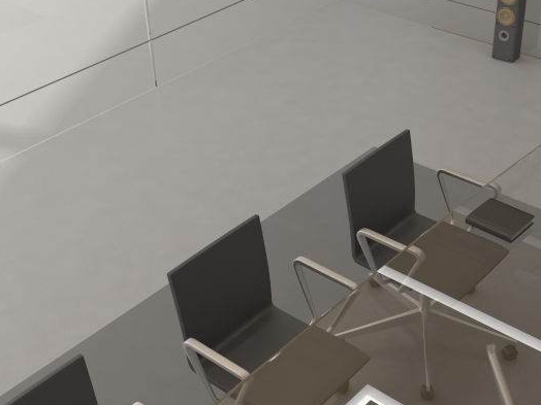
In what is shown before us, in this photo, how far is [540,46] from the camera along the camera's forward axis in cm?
589

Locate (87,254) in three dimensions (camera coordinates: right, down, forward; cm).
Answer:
(-87, 24, 437)

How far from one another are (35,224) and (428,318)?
244 cm

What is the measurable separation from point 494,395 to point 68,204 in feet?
9.14

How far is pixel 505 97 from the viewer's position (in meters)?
5.51

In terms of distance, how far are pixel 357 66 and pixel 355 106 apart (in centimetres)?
55

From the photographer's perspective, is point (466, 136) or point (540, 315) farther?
point (466, 136)

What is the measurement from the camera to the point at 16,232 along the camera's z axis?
4.54 metres

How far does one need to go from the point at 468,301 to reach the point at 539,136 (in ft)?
8.20

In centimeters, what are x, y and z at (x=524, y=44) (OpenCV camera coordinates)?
(168, -104, 596)

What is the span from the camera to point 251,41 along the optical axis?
631 cm

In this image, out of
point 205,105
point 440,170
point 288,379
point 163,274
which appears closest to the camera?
point 288,379

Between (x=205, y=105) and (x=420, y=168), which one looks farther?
(x=205, y=105)

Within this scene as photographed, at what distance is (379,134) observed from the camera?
519 centimetres

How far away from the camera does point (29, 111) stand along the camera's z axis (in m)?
5.12

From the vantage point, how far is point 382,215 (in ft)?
11.9

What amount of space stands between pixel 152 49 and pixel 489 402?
12.2 feet

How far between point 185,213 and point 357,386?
7.15 ft

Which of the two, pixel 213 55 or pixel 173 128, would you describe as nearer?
pixel 173 128

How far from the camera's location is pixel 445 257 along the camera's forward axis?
307cm

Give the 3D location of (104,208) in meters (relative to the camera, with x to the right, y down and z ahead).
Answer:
(-0.84, 0.03, 4.68)

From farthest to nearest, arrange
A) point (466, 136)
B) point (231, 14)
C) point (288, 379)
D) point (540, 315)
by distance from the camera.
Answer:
1. point (231, 14)
2. point (466, 136)
3. point (540, 315)
4. point (288, 379)

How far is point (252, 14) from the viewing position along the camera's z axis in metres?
6.22
